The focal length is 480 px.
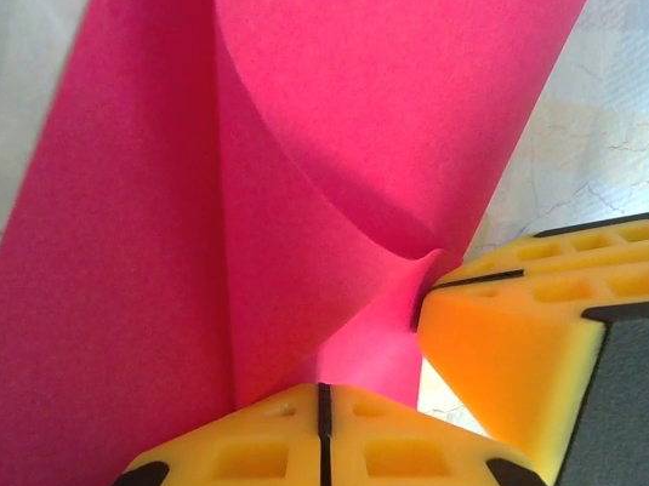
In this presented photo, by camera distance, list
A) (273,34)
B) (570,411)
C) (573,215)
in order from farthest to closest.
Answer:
(573,215), (570,411), (273,34)

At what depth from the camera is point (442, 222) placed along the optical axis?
0.105 m

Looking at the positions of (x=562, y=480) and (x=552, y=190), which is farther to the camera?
(x=552, y=190)

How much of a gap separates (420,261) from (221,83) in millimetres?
60

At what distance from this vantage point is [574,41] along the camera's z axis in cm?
12.2

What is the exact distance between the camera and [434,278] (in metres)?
0.110

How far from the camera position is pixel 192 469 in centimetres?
6.2

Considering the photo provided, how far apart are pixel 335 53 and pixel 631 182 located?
0.186 metres

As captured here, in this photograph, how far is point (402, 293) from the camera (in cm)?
10.2

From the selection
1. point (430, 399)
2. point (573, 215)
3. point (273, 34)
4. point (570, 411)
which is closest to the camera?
point (273, 34)

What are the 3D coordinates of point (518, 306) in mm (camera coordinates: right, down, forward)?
(36, 12, 89)

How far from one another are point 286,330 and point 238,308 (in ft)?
0.039

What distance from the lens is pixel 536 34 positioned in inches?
4.04

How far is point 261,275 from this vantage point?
2.88 inches

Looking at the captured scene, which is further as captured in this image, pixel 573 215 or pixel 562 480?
pixel 573 215

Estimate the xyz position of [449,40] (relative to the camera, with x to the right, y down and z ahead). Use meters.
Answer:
(0.023, -0.037, 0.085)

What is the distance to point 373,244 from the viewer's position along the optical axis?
0.089 meters

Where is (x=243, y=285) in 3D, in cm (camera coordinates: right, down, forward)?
(-1.2, 0.6, 7.2)

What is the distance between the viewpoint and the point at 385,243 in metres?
0.092

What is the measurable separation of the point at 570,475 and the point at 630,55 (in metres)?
0.134
